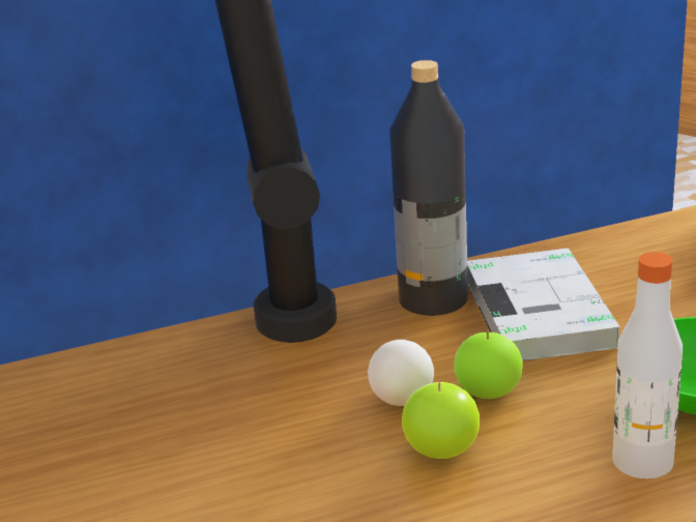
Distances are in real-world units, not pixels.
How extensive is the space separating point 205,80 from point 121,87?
0.365 feet

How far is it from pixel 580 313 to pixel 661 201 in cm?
58.2

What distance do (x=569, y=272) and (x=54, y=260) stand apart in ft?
2.256

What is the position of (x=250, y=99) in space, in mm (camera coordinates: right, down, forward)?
(-108, -178, 1322)

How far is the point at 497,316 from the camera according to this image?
4.654 feet

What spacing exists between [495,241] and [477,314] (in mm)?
387

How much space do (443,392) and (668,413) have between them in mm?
220

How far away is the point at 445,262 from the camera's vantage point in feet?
4.768

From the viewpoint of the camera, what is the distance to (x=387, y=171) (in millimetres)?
1734

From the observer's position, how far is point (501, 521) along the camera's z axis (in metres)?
1.146

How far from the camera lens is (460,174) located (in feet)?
4.646

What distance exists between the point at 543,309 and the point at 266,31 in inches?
18.22

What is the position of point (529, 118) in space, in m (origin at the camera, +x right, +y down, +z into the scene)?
(0.269, -0.211, 1.774)

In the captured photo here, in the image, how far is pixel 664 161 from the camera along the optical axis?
1891 millimetres

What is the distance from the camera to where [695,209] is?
1692 mm

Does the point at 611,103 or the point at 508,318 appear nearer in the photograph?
the point at 508,318

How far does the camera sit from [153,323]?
5.628 feet

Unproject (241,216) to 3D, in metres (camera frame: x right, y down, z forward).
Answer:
(-0.150, -0.062, 1.688)

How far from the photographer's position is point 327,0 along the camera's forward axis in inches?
62.59
